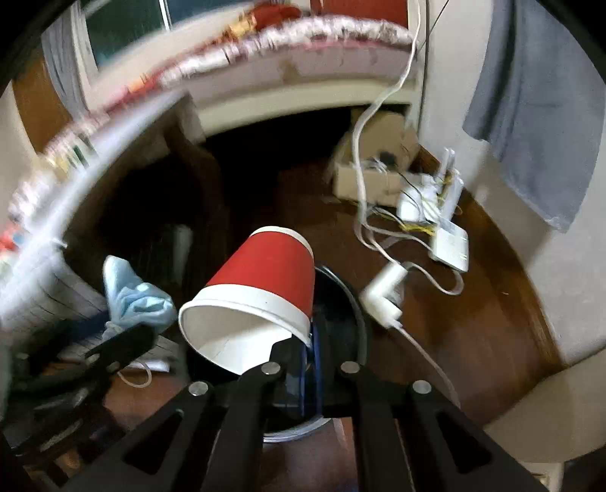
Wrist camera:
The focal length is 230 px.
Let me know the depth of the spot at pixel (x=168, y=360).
approximately 38.6 cm
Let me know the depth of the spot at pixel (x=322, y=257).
approximately 61.6 cm
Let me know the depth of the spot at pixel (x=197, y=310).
approximately 11.8 cm
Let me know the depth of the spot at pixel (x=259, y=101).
approximately 55.8 cm
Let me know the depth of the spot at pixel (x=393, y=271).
approximately 47.4 cm
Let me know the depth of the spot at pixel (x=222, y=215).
approximately 63.3 cm
